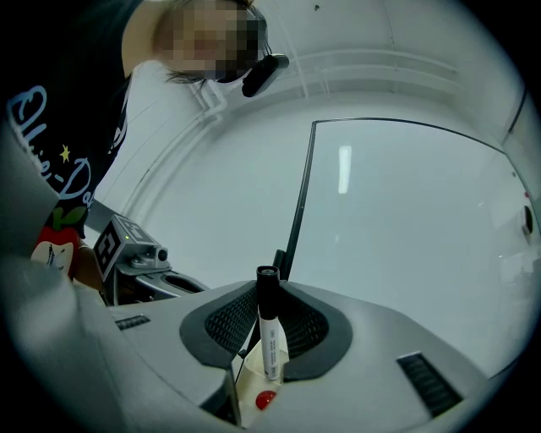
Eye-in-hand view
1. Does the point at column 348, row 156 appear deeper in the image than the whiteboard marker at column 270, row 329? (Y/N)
Y
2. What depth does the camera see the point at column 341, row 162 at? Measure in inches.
about 12.6 inches
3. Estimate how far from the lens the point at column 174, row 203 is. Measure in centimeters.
about 121.5 centimeters
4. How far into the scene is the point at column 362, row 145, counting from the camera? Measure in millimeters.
about 319 millimeters
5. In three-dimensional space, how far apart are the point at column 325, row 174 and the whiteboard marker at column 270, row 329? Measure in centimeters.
about 34.7 centimeters
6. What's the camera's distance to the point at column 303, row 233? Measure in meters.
about 0.277 meters
